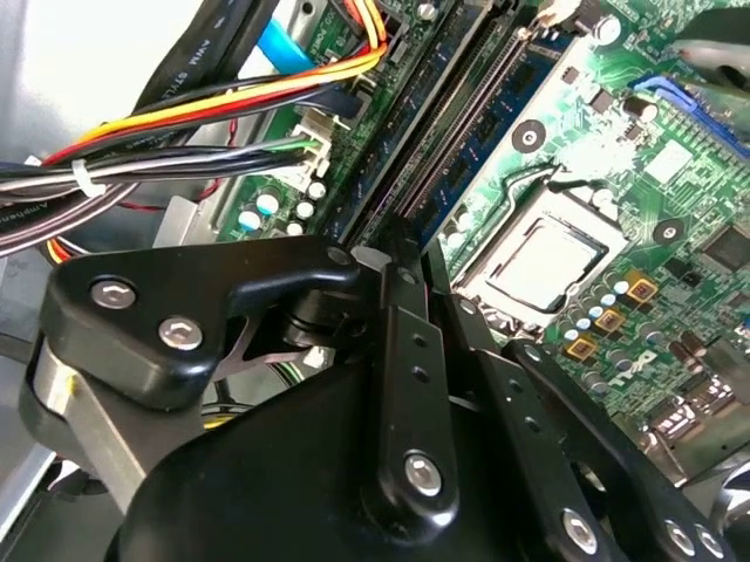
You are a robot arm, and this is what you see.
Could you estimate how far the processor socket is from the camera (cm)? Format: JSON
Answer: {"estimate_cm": 18}
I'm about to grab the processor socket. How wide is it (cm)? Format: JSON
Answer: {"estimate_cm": 6}
